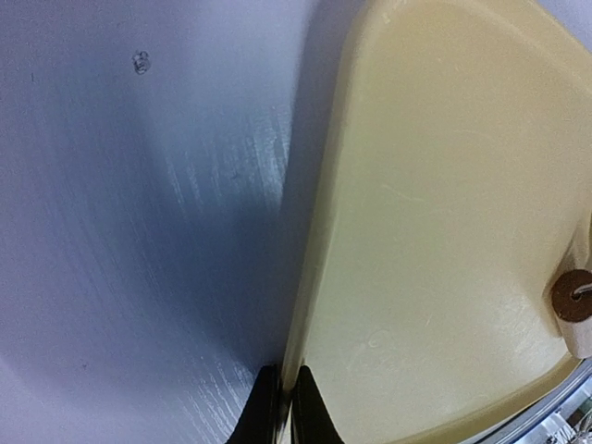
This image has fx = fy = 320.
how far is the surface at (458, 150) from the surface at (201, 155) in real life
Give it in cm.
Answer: 7 cm
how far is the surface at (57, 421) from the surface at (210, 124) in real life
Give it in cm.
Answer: 13 cm
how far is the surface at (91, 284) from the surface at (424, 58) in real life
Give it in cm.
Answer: 10 cm
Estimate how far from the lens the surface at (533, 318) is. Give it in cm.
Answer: 13 cm
